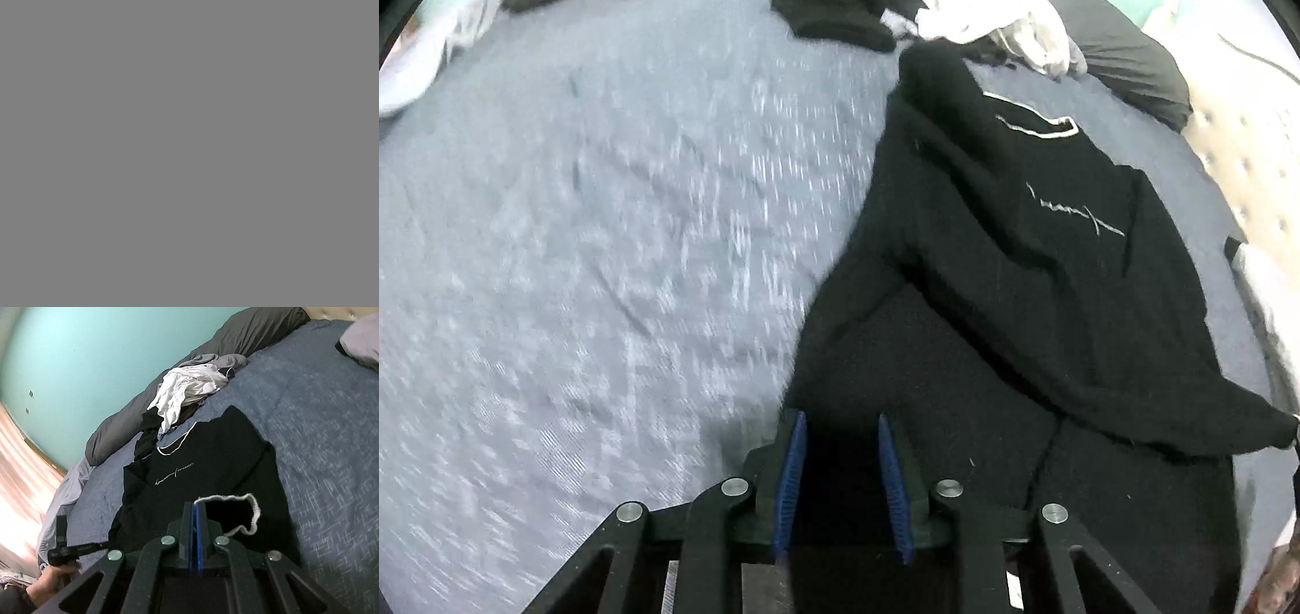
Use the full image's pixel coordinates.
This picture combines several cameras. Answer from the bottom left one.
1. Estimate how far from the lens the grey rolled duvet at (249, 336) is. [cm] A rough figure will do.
Estimated at 58 cm.
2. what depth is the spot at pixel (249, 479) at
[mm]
Around 243 mm.
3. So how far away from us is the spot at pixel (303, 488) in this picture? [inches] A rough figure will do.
Maybe 7 in.
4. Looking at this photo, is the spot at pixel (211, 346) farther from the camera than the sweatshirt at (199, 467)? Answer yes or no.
Yes.
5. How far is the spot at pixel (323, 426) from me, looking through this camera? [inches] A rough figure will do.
Looks like 8 in.
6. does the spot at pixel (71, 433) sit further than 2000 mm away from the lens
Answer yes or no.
No.
